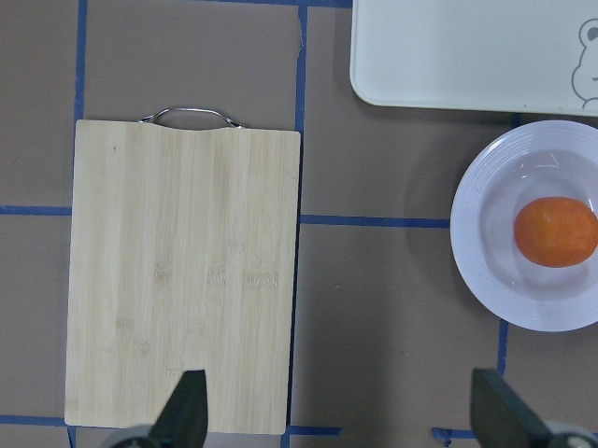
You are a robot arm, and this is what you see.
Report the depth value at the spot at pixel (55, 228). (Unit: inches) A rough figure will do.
19
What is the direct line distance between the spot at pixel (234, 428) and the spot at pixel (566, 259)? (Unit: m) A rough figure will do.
0.39
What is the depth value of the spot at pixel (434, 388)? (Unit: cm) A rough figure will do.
49
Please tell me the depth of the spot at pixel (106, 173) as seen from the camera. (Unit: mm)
460
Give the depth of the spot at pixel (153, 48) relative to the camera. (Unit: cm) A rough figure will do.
47
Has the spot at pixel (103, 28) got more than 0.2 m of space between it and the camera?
yes
